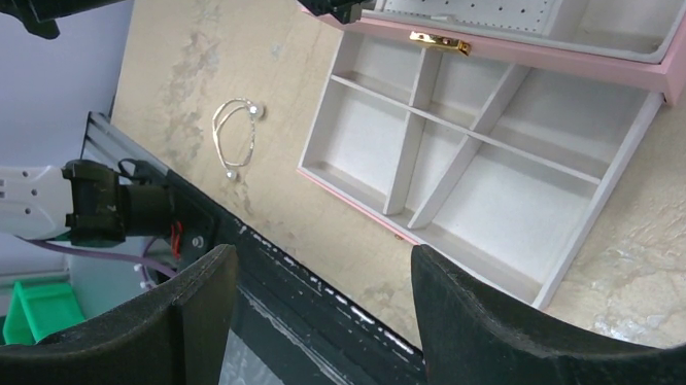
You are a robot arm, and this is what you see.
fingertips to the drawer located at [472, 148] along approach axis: 14 cm.
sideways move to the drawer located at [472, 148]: 10 cm to the right.
